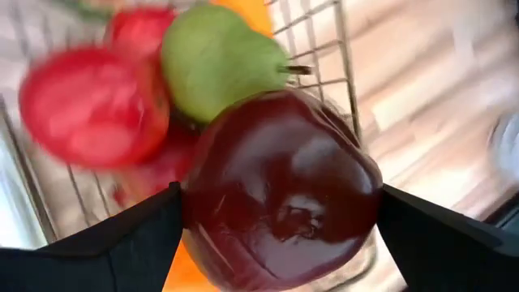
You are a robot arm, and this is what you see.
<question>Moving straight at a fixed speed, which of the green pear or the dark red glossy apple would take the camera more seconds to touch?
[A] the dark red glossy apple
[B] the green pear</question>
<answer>[B]</answer>
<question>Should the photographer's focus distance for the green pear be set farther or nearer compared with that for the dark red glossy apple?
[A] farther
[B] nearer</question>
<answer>[A]</answer>
